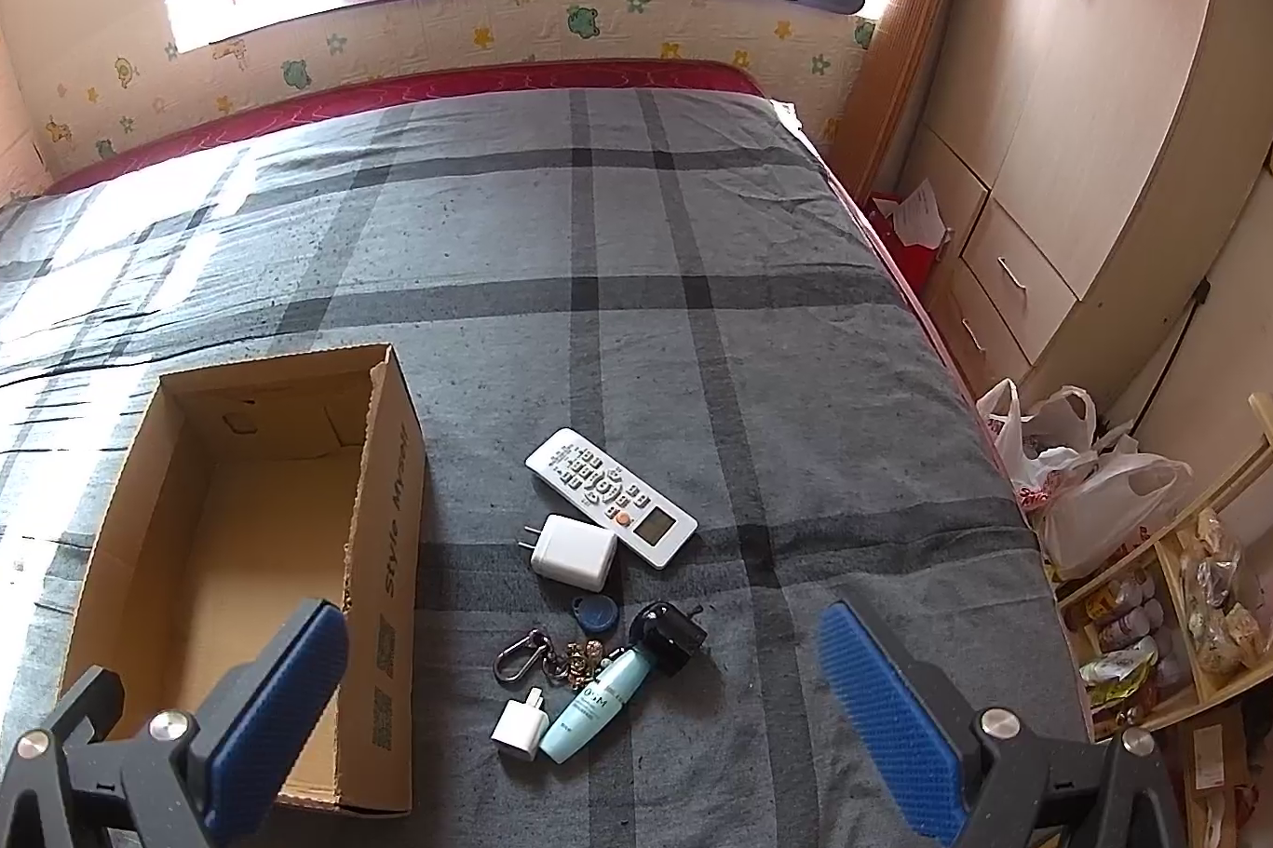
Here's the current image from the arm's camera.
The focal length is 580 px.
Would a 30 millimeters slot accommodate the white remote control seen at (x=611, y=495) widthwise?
No

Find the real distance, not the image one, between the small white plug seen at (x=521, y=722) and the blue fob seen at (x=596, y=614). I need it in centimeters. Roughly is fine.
9 centimeters

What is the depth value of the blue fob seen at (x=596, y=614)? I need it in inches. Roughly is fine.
Roughly 15 inches.

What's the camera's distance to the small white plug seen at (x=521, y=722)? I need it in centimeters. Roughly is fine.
Roughly 32 centimeters.

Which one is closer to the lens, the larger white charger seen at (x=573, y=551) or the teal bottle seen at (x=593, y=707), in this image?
The teal bottle.

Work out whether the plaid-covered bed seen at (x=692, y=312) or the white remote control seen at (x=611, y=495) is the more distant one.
The plaid-covered bed is more distant.

